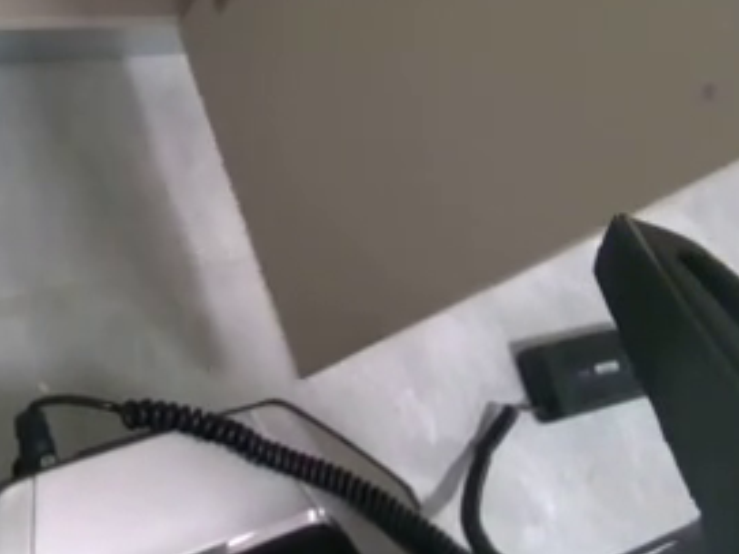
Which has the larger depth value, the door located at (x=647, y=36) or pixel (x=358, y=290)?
Pixel (x=358, y=290).
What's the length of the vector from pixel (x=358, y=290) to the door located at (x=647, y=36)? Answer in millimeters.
Approx. 340 mm.
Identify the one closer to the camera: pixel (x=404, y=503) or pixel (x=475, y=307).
Pixel (x=404, y=503).
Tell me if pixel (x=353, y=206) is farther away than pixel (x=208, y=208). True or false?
False.
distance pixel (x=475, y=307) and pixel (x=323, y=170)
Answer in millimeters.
Approx. 421 mm.
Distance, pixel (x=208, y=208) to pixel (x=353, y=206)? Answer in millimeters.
Approx. 261 mm.
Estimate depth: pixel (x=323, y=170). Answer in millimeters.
Approx. 811 mm.
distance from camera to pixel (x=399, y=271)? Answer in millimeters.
Approx. 772 mm.
